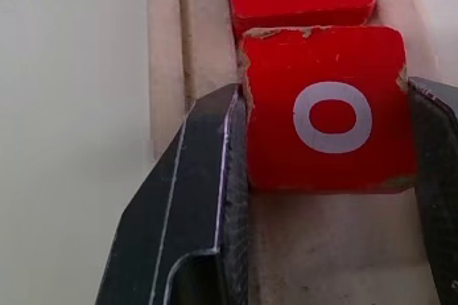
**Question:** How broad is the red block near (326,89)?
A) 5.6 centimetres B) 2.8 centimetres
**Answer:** B

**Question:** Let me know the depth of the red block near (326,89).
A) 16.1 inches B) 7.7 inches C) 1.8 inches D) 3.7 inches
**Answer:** D

